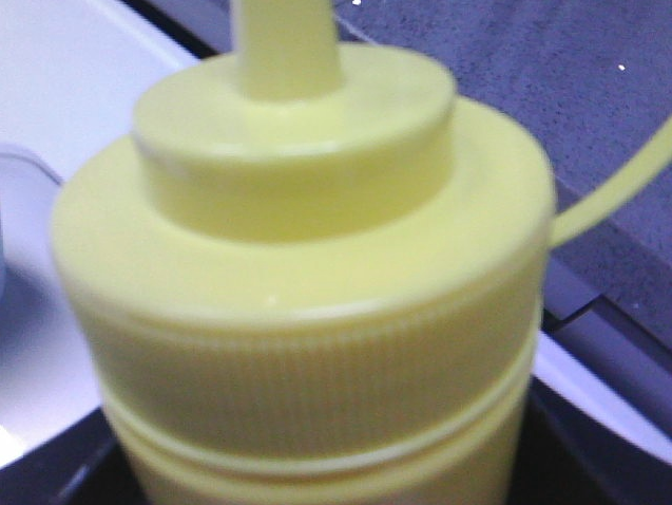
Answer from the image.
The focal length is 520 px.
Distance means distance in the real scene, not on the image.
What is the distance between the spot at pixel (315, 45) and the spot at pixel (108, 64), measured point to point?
Somewhere around 34 cm.

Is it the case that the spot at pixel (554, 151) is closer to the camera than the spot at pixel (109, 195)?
No

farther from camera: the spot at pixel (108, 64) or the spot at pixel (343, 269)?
I think the spot at pixel (108, 64).

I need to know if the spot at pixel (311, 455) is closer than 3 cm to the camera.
No

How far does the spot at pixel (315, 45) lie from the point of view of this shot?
Around 6 cm.

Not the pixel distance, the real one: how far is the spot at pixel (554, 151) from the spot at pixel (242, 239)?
I get 26 cm.

